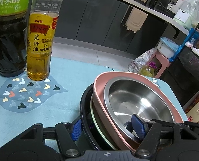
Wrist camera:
Judging from the image, how far is the black plate at (84, 110) from point (43, 41)? A rough figure will do.

141 millimeters.

Which is nearest the camera out of point (43, 41) and the black plate at (84, 110)?

The black plate at (84, 110).

Say the depth of point (173, 102). A rough figure will do.

350 millimeters.

Please report the distance between the lens and point (147, 20). A rough figure will do.

1257 millimeters.

I need to know if point (12, 76) is closer than 100 millimeters to the camera. Yes or no?

No.

Depth to point (155, 133), please. A rough figure will do.

76 millimeters.

Checking: how far is point (30, 69) from my camera right now? A rough figure will do.

225 millimeters.

Estimate how far from the lens point (182, 12) is. A rough figure will do.

790 millimeters.

